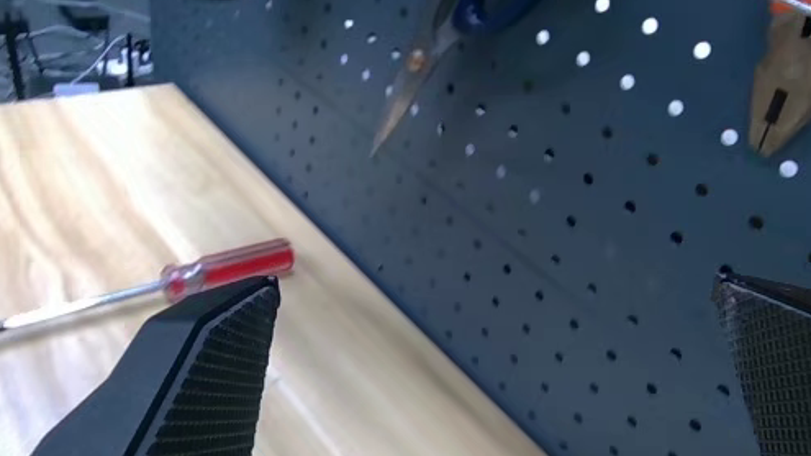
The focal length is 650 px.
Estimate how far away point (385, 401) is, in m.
0.378
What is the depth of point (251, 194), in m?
0.513
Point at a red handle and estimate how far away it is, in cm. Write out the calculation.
Location: (259, 259)
Opposite edges: (164, 285), (292, 252)
Size in the image = √((292 - 164)² + (285 - 252)²) = 132 px
True size ≈ 8.3 cm
Depth = focal length · true size / size in the image = 650 · 8.3 / 132 = 40.9 cm
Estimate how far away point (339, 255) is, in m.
0.476
